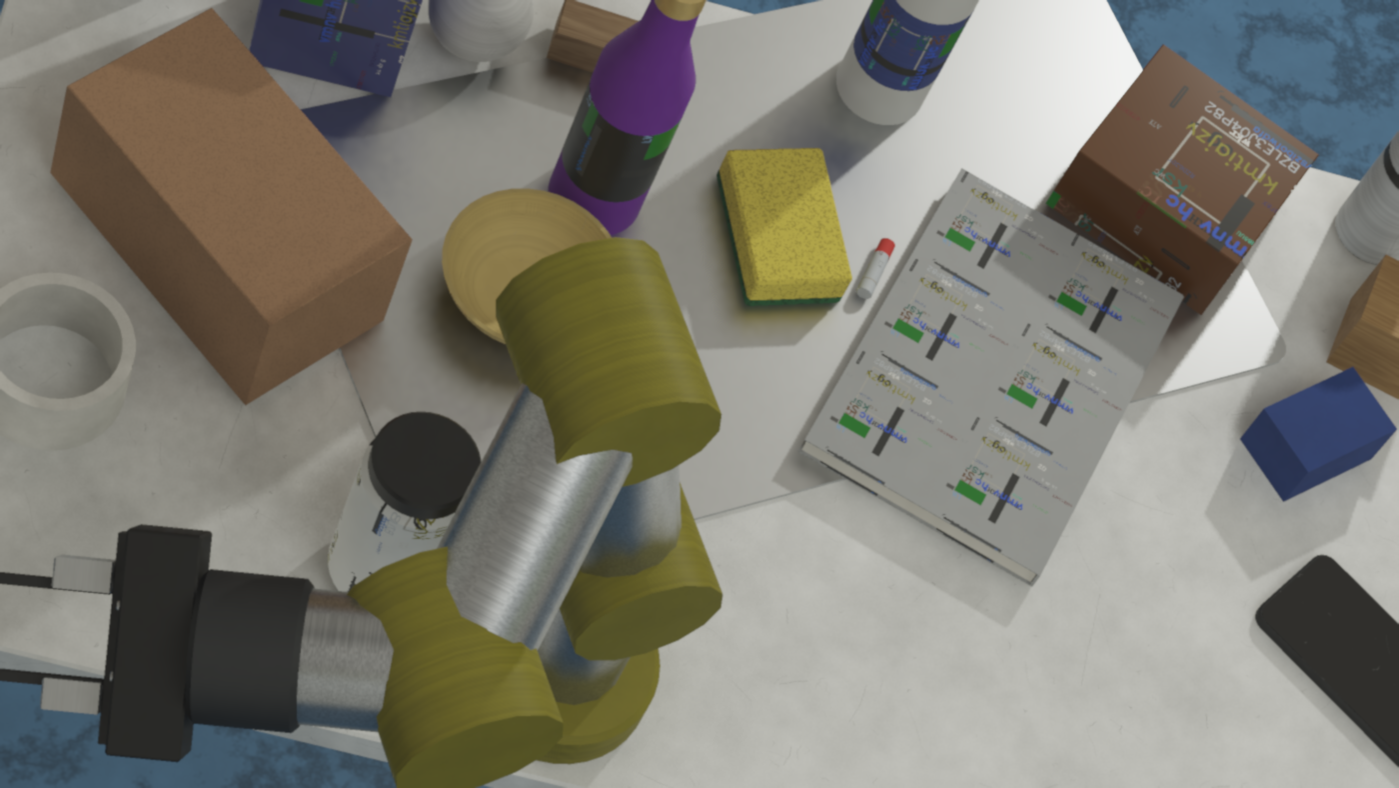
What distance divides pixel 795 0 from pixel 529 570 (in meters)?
1.613

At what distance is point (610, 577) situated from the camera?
6.362 feet

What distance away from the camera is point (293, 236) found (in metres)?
2.114

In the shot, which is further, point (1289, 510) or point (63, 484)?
point (1289, 510)

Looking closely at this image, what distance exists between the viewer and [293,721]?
1.748 m

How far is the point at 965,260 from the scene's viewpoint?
2.327m

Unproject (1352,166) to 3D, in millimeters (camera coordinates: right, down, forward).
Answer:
(598, -208, 3355)

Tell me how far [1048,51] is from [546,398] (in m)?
0.803

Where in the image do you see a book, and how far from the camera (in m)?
[993, 377], 2.289 m

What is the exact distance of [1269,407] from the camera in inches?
90.71

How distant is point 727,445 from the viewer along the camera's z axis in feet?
7.328

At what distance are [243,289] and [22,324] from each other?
15.1 centimetres

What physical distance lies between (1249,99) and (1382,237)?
38.45 inches

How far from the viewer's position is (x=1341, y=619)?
2279mm

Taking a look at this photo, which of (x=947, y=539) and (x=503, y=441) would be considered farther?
(x=947, y=539)

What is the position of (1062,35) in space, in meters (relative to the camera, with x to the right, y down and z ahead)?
(0.244, -0.240, 2.458)

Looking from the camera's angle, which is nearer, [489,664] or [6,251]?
[489,664]

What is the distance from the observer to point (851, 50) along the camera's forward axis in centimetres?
236.1
